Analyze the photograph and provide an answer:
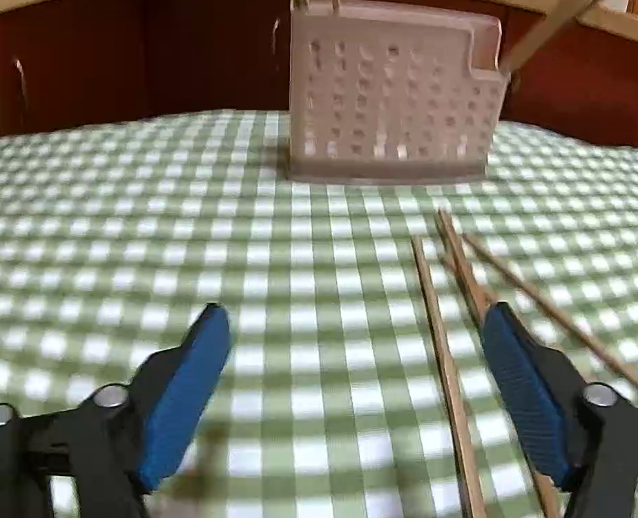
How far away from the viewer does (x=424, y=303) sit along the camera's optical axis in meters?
0.252

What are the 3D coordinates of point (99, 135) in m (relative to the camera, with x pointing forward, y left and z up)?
(0.417, 0.249, 0.129)

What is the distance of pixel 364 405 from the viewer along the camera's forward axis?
0.197 m

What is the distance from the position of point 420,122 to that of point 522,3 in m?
0.417

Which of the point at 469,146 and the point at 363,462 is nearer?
the point at 363,462

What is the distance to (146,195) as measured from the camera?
13.04 inches

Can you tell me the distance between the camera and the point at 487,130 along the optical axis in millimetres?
335

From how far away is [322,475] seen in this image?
168 mm

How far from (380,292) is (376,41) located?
176 mm

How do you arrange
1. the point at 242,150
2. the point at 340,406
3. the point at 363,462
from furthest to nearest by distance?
the point at 242,150 > the point at 340,406 > the point at 363,462

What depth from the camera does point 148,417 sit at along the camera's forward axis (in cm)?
7.6

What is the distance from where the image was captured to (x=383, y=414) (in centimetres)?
19.3

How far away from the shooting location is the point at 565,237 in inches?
12.09

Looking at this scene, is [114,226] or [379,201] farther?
[379,201]

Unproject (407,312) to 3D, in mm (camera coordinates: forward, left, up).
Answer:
(246, -52, -32)

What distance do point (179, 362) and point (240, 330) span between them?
14.1 cm

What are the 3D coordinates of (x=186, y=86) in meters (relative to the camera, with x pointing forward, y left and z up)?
(0.829, 0.291, 0.359)

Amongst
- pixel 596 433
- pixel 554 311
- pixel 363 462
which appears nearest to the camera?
pixel 596 433

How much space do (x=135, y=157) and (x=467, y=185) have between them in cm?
31.7

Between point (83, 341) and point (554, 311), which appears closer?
point (83, 341)

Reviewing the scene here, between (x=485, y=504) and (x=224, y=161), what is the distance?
1.115 feet

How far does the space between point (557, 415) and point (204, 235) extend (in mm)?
261

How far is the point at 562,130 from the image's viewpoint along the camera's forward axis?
2.080 feet
